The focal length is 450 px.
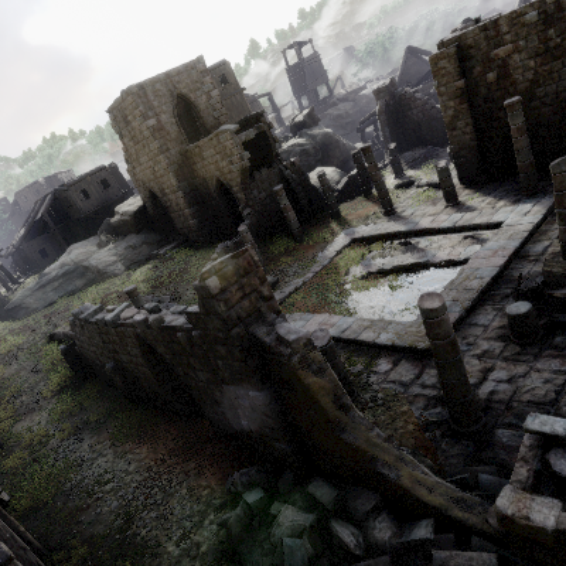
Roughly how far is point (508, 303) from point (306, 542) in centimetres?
976

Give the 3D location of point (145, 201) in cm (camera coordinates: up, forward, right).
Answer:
(608, 3396, -1055)

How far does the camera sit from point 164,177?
3016cm

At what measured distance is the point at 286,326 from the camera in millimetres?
8319

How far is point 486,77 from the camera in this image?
74.7 feet

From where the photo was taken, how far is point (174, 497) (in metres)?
11.1

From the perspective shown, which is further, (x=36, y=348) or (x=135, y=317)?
(x=36, y=348)

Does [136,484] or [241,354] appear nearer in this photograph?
[241,354]

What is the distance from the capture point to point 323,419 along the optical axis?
826 centimetres

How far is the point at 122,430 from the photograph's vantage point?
14262 millimetres

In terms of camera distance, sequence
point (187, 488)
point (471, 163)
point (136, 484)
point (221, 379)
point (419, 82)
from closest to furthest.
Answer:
point (221, 379) < point (187, 488) < point (136, 484) < point (471, 163) < point (419, 82)

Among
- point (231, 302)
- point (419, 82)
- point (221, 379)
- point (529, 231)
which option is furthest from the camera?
point (419, 82)

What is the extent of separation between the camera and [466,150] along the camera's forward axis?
80.9 feet

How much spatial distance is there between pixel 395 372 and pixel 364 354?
1.57 metres

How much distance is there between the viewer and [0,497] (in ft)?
37.5

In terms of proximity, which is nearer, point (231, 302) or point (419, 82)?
point (231, 302)

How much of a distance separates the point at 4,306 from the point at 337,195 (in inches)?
996

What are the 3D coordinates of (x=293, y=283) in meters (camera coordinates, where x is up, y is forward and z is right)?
(-0.10, 22.17, 0.40)

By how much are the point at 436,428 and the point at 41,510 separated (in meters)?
11.3

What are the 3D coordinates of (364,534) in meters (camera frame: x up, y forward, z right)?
(-4.46, 7.85, 1.42)

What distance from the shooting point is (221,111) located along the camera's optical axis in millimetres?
31647

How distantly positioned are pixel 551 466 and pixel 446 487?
2.35 m

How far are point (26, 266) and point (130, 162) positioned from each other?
19.2m
